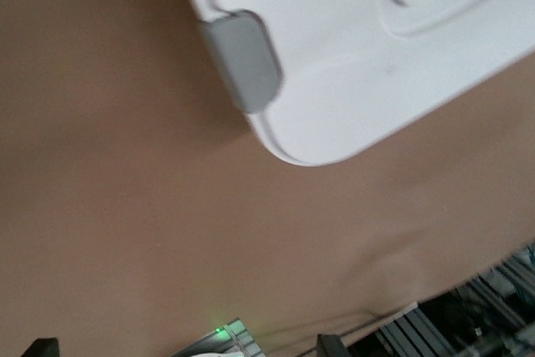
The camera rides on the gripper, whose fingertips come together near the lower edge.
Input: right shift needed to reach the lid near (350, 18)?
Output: Yes
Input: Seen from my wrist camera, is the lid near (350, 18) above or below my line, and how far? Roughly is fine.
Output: 15cm up
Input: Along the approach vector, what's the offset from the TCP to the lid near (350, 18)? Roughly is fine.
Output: 12cm
